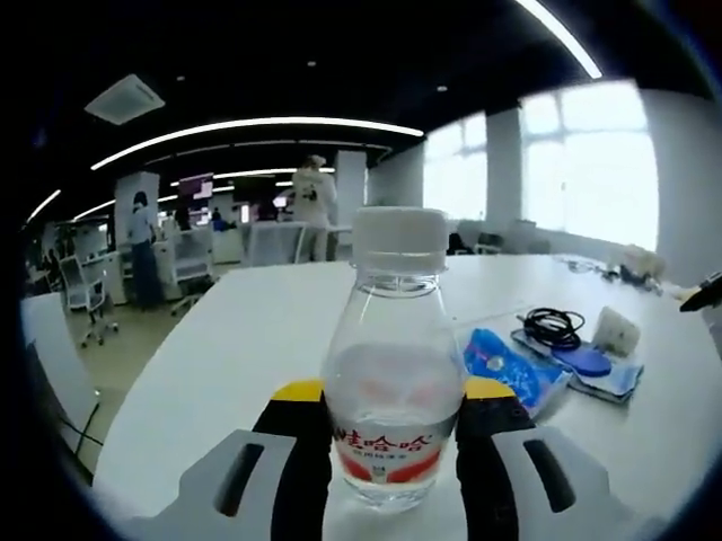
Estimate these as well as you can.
Work out how far the surface at (296, 117) is from the camera's viewpoint. In m, please. Format: JSON Answer: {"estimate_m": 2.94}
From the camera, how far is the surface at (432, 373) (m)? Format: JSON Answer: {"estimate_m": 0.07}
When you look at this picture and think about how far things are from the camera, which would you say is nearer, the surface at (210, 265) or the surface at (284, 227)? Format: JSON Answer: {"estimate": "surface at (284, 227)"}
Can you tell if the surface at (381, 122) is closer to the camera than the surface at (279, 231)? Format: JSON Answer: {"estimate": false}
